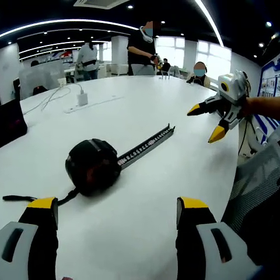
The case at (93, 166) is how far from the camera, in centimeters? Close to 16.0 cm.
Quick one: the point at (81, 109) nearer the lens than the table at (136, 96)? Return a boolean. True
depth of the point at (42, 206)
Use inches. Approximately 2.5 in.
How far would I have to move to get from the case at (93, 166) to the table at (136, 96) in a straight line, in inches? Roughly 22.8 in in a straight line.
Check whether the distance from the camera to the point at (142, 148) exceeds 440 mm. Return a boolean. False
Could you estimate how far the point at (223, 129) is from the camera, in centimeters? The point at (223, 129) sits about 24.9 cm away.
